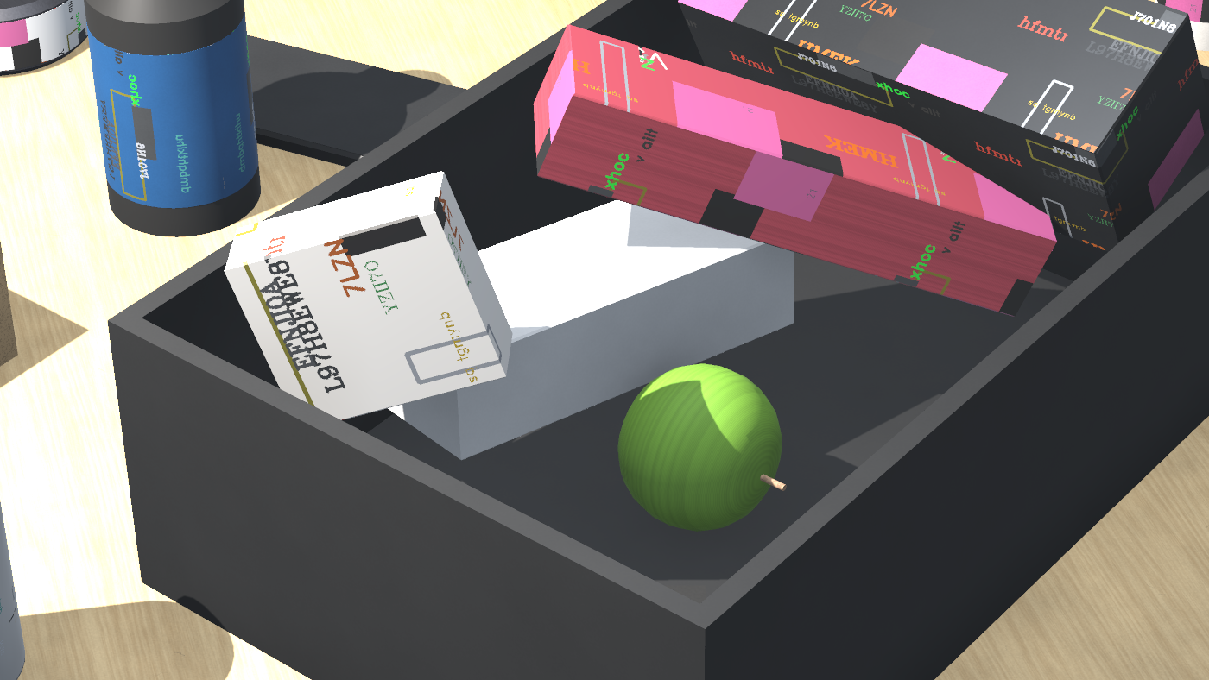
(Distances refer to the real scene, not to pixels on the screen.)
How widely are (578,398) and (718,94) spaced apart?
0.412 ft

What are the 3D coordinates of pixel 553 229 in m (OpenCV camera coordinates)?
(-0.020, -0.042, 1.178)

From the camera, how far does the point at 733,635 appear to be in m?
0.96

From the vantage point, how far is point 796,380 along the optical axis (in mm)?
1236

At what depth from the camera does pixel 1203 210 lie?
44.70 inches

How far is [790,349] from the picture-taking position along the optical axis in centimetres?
125.2

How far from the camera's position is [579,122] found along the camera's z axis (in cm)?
112.1

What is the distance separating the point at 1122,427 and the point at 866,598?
0.17 meters

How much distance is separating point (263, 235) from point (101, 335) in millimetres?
227

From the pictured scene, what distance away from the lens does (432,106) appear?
4.572 ft

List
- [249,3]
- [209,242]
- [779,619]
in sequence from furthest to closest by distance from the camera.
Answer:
[249,3] > [209,242] > [779,619]

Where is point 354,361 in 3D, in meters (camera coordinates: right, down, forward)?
(-0.086, 0.007, 1.070)

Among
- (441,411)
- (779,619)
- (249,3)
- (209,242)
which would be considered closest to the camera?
(779,619)

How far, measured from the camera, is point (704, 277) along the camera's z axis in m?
1.15

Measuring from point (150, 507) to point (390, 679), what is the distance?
11.6 cm

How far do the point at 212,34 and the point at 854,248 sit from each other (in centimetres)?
29.6

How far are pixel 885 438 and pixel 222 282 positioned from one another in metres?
0.27

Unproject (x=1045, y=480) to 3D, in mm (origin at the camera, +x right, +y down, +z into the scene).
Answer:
(158, 50, 1111)

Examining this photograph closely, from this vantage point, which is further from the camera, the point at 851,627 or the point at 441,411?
the point at 441,411

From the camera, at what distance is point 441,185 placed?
3.453 ft

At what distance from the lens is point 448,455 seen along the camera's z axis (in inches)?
47.21

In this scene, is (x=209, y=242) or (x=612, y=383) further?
(x=209, y=242)
